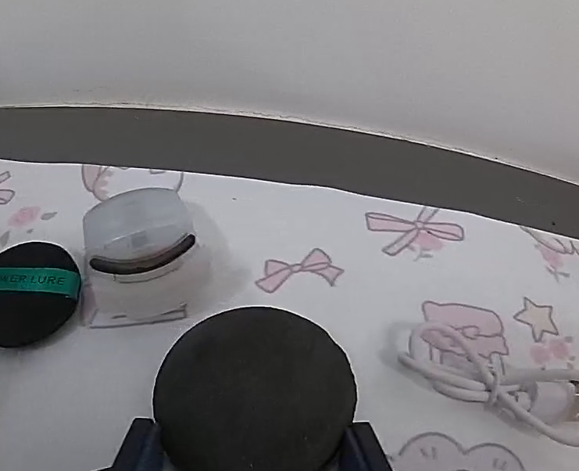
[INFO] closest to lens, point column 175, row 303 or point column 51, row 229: point column 175, row 303
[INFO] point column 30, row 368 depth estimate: 13.1 cm
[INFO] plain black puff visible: yes
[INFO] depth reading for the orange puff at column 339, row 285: orange puff not found
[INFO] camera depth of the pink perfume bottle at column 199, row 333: not in view
